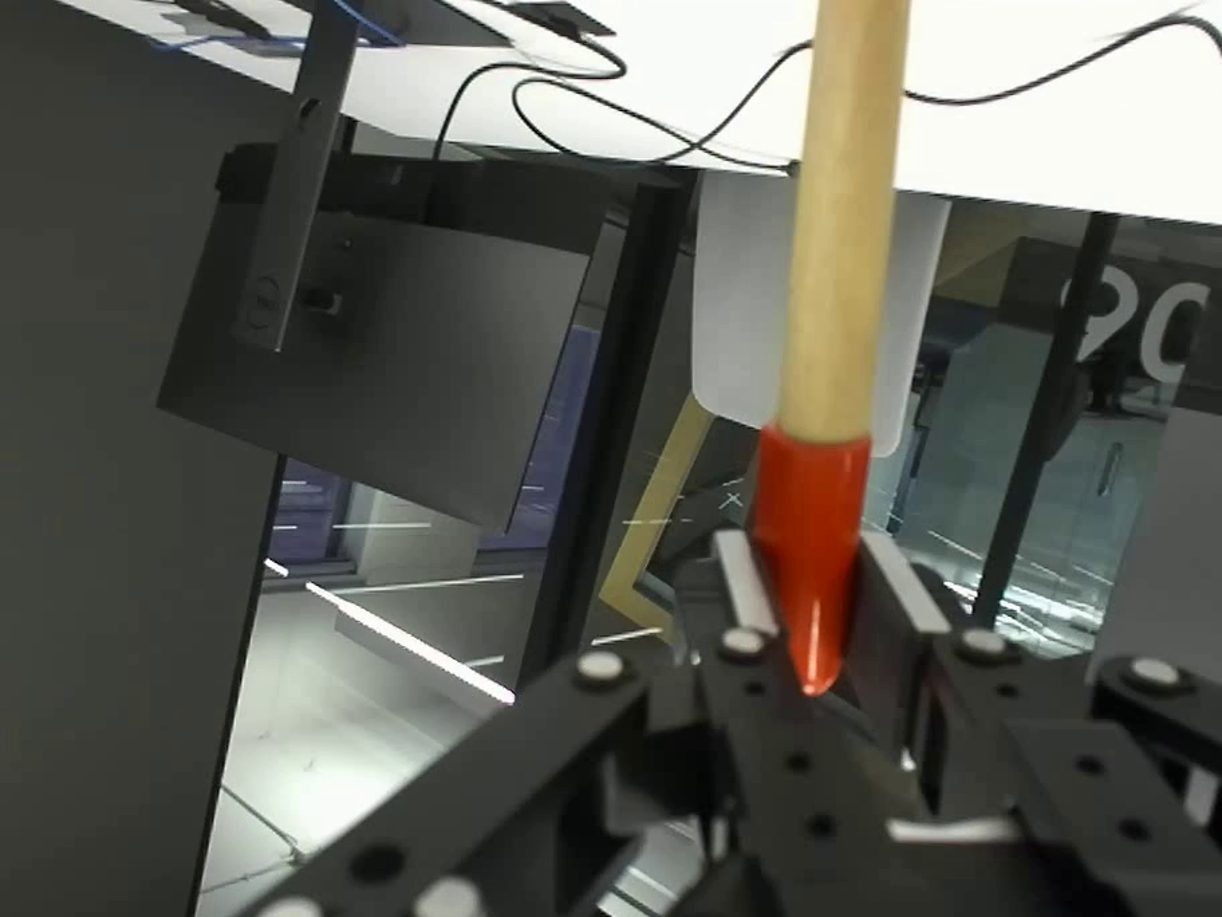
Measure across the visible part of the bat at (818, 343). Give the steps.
Physical span ≈ 1.4 cm
Edges: (787, 340), (876, 349)
Apparent span = √((876 - 787)² + (349 - 340)²) = 89 px
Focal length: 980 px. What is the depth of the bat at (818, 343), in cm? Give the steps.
Depth = focal length · physical span / apparent span = 980 · 1.4 / 89 = 15.4 cm
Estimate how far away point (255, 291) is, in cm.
105.8
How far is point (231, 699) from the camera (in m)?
2.231
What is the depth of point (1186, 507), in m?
0.609
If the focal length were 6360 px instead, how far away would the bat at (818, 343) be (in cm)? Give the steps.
Depth = focal length · physical span / apparent span = 6360 · 1.4 / 89 = 100.0 cm
